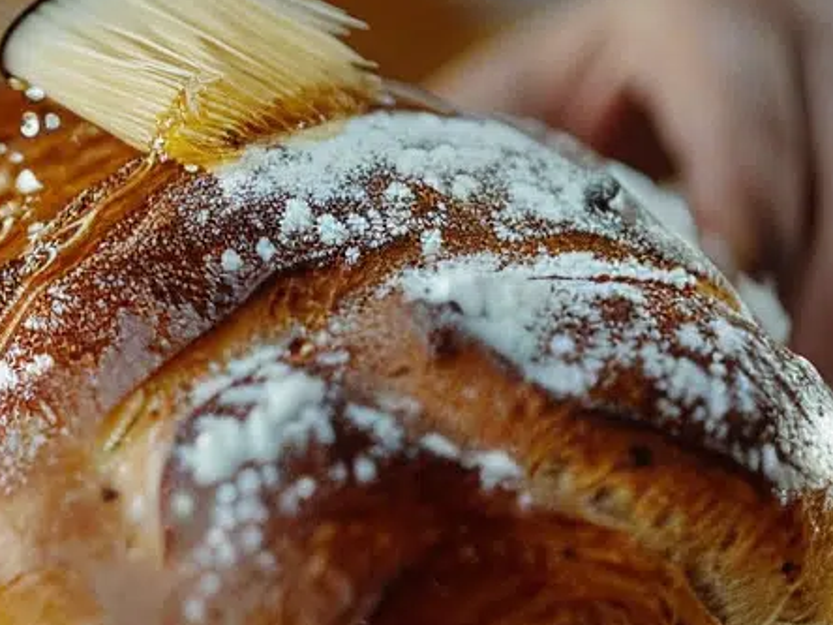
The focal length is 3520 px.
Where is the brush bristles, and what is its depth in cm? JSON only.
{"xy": [188, 51], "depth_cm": 58.0}
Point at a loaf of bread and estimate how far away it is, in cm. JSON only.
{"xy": [143, 451], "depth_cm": 55.1}
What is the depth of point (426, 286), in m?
0.560
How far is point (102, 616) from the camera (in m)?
0.543
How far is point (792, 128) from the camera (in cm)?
71.3
